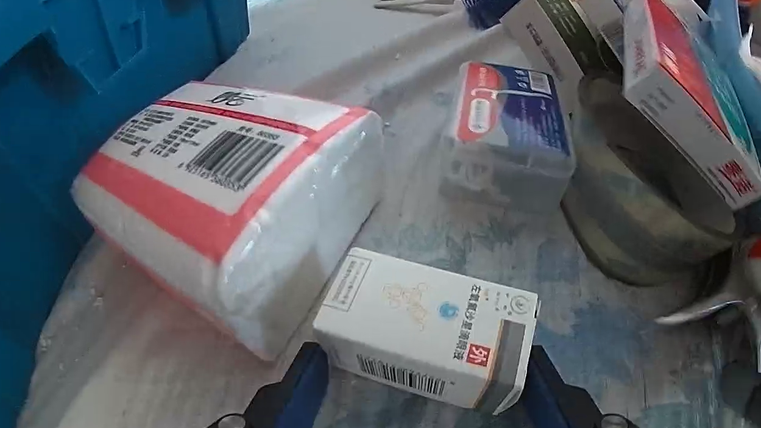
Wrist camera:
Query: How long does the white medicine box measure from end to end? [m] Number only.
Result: 0.059
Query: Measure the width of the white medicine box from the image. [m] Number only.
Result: 0.039
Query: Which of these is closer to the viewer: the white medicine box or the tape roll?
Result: white medicine box
